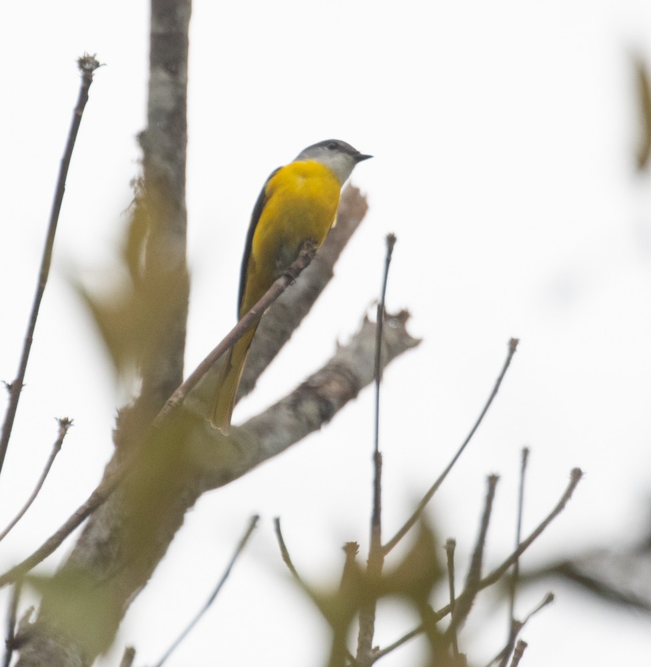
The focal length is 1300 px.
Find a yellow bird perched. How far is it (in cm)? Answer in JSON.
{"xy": [281, 241], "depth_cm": 69.2}
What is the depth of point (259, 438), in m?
0.570
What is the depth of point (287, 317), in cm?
67.0
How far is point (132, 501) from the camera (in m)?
0.267
